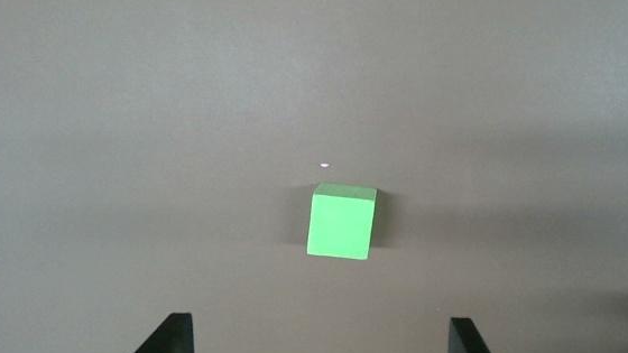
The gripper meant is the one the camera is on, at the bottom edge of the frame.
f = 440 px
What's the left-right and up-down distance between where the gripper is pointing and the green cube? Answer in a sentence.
To center the green cube on the tool axis, the gripper moves 0.003 metres right and 0.008 metres up.
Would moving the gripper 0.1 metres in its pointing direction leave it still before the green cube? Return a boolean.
True
